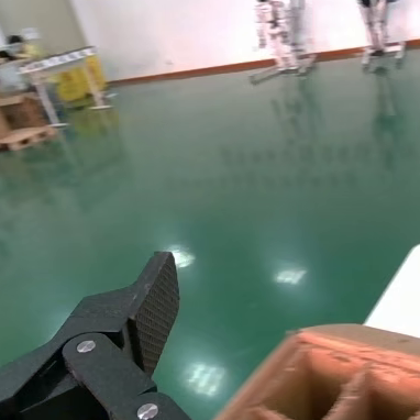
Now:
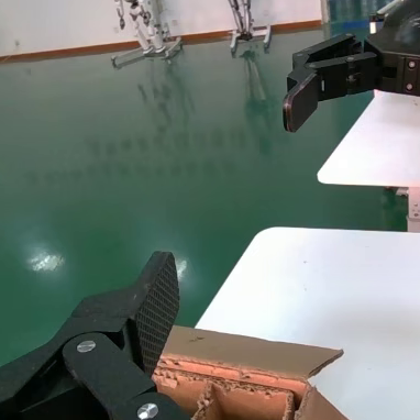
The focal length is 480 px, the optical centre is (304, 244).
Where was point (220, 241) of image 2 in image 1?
[350, 252]
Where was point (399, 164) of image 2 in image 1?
out of view
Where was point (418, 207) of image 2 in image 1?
out of view
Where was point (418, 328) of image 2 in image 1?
out of view
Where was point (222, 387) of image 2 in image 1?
out of view
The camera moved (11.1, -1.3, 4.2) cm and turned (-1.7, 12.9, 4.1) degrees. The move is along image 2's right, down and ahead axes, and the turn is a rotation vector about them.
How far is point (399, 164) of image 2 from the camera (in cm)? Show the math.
Same point in image 1: out of view, so can't triangulate
Estimated depth: about 149.6 cm
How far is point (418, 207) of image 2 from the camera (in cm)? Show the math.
Same point in image 1: out of view, so can't triangulate
Estimated depth: about 151.9 cm
